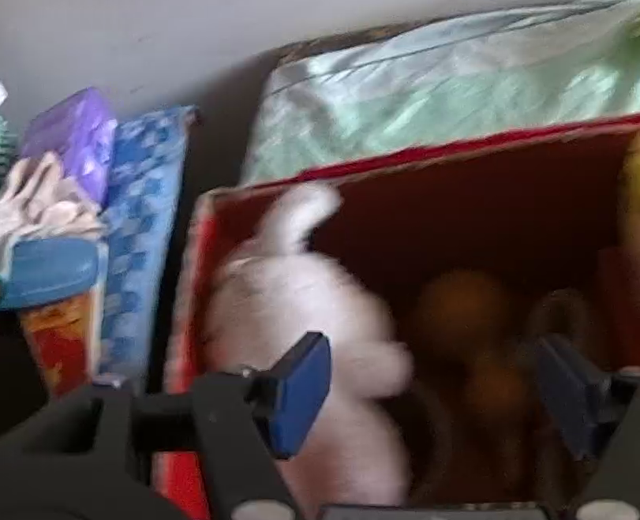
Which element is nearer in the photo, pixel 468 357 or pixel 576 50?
pixel 468 357

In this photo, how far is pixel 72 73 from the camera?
2.230 ft

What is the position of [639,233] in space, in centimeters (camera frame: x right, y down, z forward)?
(13.5, -1.0, 22.3)

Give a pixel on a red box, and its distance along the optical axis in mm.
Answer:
(421,181), 277 mm

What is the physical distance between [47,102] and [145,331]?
44.0 cm

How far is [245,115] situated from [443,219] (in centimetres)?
48.2

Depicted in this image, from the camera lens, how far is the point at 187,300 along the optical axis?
25.1 cm

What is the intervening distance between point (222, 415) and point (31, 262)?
1.363ft

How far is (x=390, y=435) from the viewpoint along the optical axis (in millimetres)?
226

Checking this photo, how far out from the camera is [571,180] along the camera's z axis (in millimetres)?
272

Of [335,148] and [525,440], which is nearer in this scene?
[525,440]

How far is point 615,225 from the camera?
291 millimetres

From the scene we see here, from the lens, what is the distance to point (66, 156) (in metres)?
0.511

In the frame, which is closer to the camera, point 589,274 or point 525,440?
point 525,440

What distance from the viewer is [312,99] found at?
1.772 ft

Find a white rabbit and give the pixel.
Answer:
(303, 309)

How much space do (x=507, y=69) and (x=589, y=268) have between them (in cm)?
26.3

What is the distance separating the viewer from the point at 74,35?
2.093ft

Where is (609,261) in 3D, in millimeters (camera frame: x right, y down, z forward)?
(160, 3, 299)
